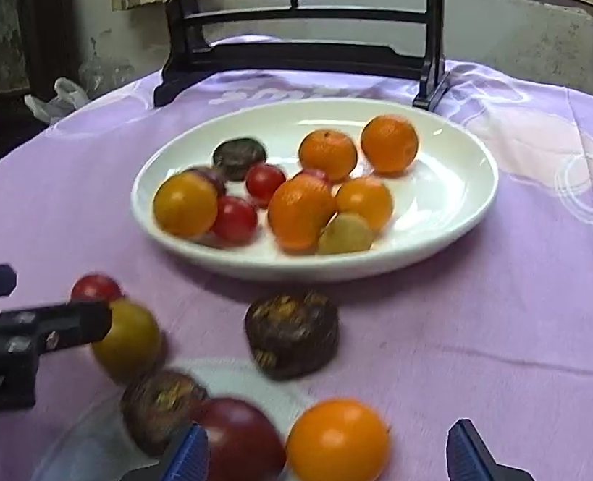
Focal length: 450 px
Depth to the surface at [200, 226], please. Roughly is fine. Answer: Approx. 25 cm
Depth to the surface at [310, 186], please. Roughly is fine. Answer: Approx. 25 cm
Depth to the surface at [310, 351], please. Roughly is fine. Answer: Approx. 19 cm
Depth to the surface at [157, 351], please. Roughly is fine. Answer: Approx. 21 cm
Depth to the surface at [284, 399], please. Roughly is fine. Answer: Approx. 19 cm
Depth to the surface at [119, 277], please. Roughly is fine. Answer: Approx. 27 cm
